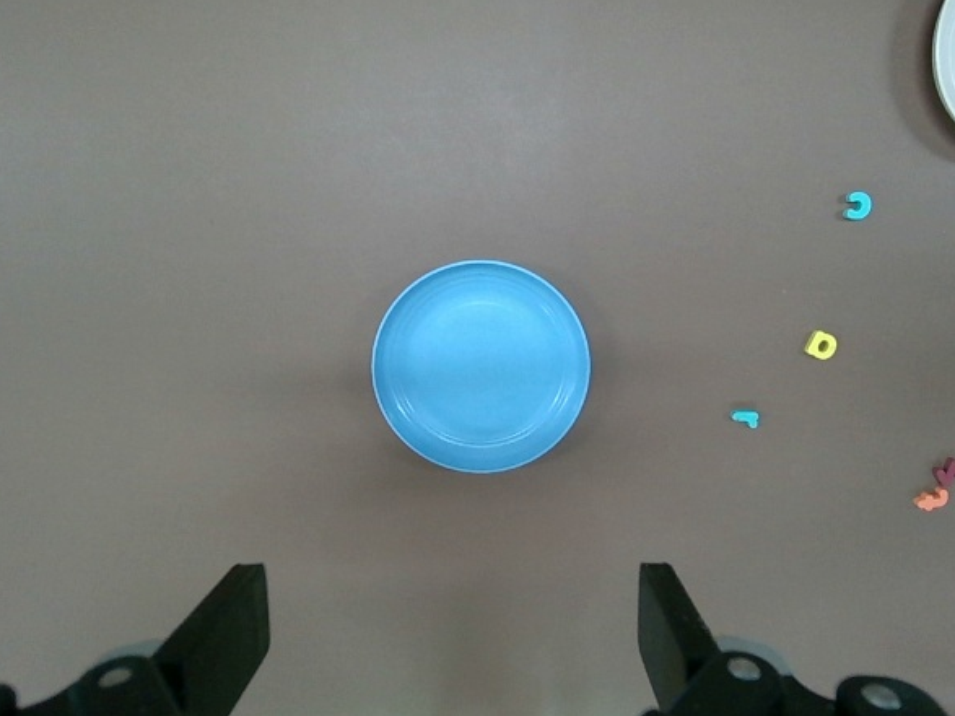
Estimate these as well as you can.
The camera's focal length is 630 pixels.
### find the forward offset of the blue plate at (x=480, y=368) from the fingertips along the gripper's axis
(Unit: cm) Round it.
It's 43 cm.

